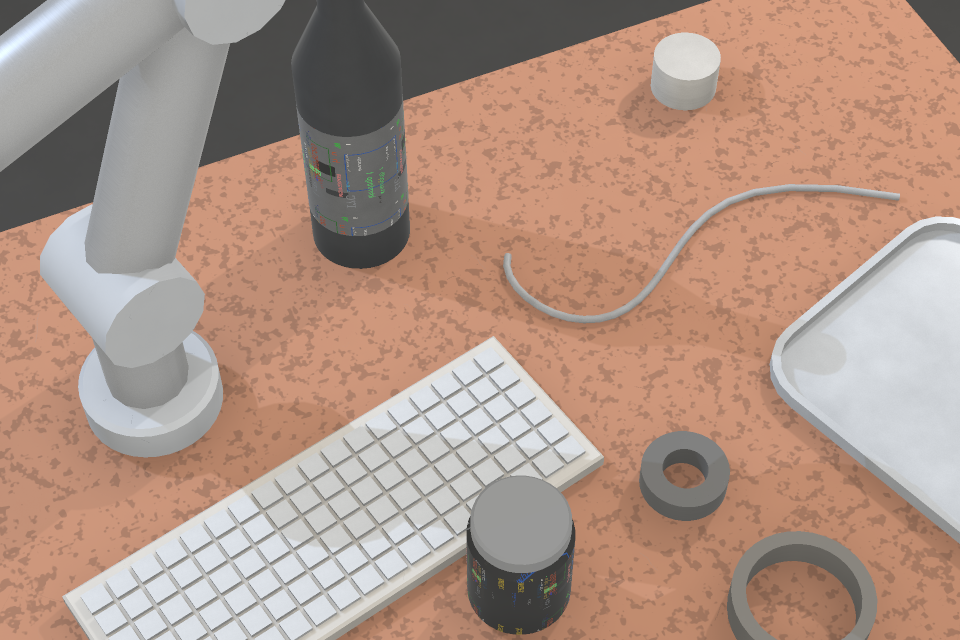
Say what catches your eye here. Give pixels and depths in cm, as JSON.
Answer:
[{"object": "jar", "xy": [520, 555], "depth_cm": 105.4}]

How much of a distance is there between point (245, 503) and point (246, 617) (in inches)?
3.39

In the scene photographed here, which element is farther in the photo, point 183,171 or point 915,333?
point 915,333

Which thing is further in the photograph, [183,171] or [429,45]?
[429,45]

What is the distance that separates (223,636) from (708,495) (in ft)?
1.12

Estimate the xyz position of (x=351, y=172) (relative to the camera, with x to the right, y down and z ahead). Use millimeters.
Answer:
(-92, -106, 1222)

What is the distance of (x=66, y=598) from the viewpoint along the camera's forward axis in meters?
1.13

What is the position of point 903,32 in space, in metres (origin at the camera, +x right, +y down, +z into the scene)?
(0.363, -0.246, 1.463)

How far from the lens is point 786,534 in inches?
45.23

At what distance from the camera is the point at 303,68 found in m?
1.17

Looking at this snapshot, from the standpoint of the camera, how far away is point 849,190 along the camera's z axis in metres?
1.35

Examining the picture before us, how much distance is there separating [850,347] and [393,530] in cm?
37.0

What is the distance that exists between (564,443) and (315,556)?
19.2 cm

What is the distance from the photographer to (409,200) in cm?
135.4

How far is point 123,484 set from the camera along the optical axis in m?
1.20

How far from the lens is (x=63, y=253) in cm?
110.6

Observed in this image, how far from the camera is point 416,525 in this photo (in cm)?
116.2

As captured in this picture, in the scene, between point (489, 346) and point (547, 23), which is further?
point (547, 23)
